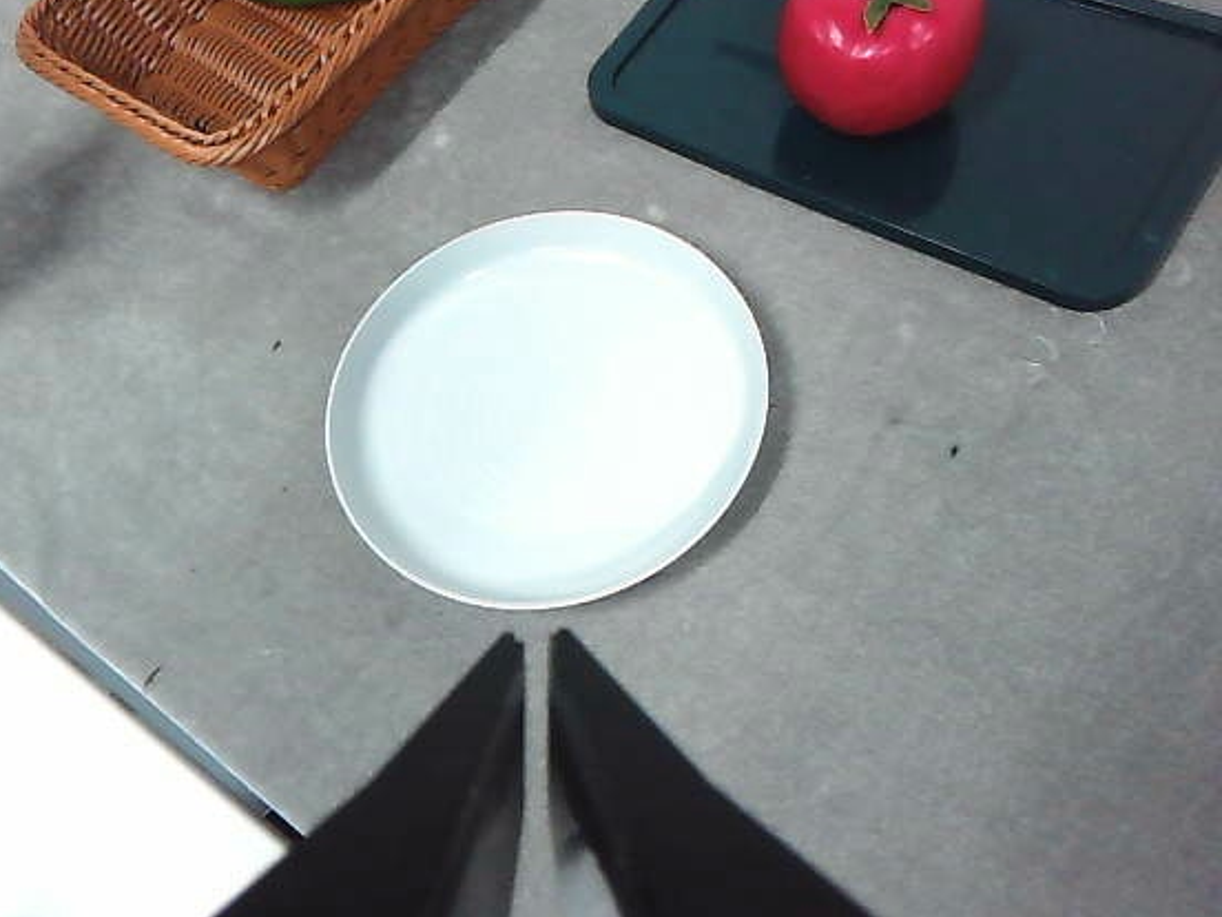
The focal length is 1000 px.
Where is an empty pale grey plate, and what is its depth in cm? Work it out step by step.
Position in the image: (547, 406)
Edges: (338, 494), (757, 326)
Size in pixels = sqrt((757 - 338)^2 + (494 - 326)^2) = 451 px
Actual size: about 18.6 cm
Distance = focal length * actual size / size in pixels = 1000 * 18.6 / 451 = 41.2 cm
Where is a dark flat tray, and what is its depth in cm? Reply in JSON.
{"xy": [1112, 142], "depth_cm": 42.4}
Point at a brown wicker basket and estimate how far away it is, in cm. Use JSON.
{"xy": [282, 29], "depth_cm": 56.4}
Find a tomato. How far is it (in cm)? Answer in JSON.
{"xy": [884, 34], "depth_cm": 39.8}
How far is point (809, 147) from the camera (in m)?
0.456
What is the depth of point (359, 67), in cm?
49.6
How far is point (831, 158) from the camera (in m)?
0.451
